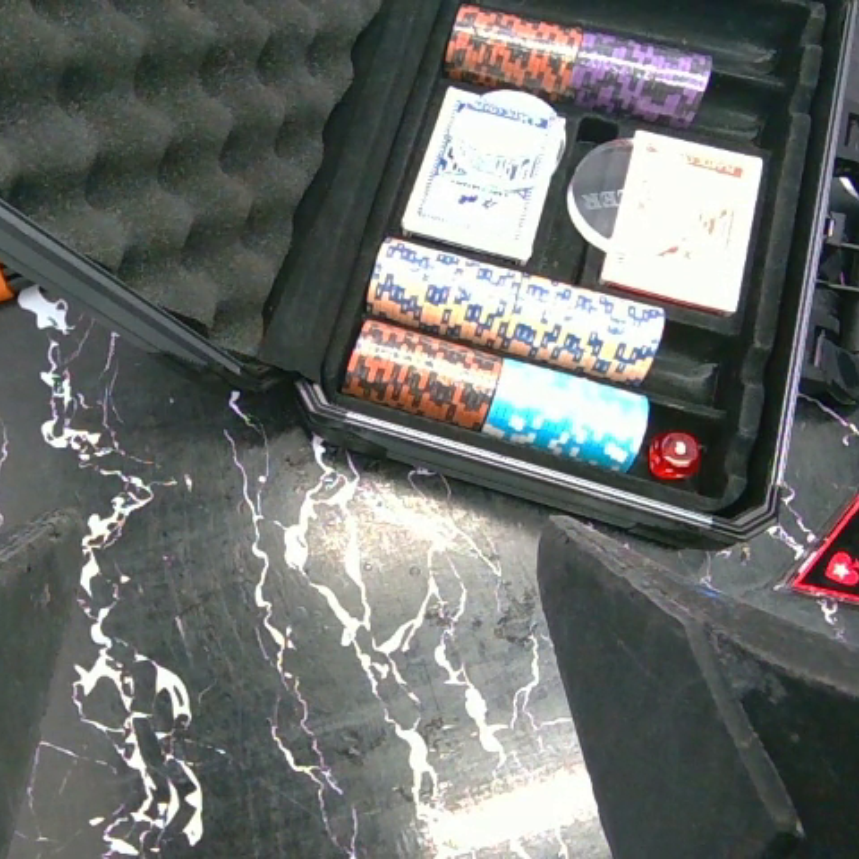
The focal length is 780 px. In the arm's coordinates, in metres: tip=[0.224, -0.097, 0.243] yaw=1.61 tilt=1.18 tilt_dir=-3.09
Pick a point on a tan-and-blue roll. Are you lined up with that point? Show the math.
Tan-and-blue roll: pixel (552, 323)
Spot straight below the gripper: (331, 619)
Error right in the image ≈ 0.103 m
Error up in the image ≈ 0.129 m
Image right, in the arm's axes = (cos(yaw), sin(yaw)) = (cos(1.61), sin(1.61)) = (-0.039, 0.999)
Image up, in the arm's axes = (-sin(yaw), cos(yaw)) = (-0.999, -0.039)
Move = error right * image right + error up * image up = 0.103 * (-0.039, 0.999) + 0.129 * (-0.999, -0.039) = (-0.133, 0.098) m
New position = tip + move = (0.224, -0.097) + (-0.133, 0.098) = (0.091, 0.001) m
Distance to move = sqrt((-0.133)^2 + 0.098^2) = 0.165 m
Lined up (within 0.02 m)? 0.165 >= 0.02, so no
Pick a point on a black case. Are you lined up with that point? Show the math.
Black case: pixel (382, 117)
Spot straight below the gripper: (331, 619)
Error right in the image ≈ 0.027 m
Error up in the image ≈ 0.231 m
Image right, in the arm's axes = (cos(yaw), sin(yaw)) = (cos(1.61), sin(1.61)) = (-0.039, 0.999)
Image up, in the arm's axes = (-sin(yaw), cos(yaw)) = (-0.999, -0.039)
Move = error right * image right + error up * image up = 0.027 * (-0.039, 0.999) + 0.231 * (-0.999, -0.039) = (-0.232, 0.018) m
New position = tip + move = (0.224, -0.097) + (-0.232, 0.018) = (-0.008, -0.079) m
Distance to move = sqrt((-0.232)^2 + 0.018^2) = 0.233 m
Lined up (within 0.02 m)? 0.233 >= 0.02, so no
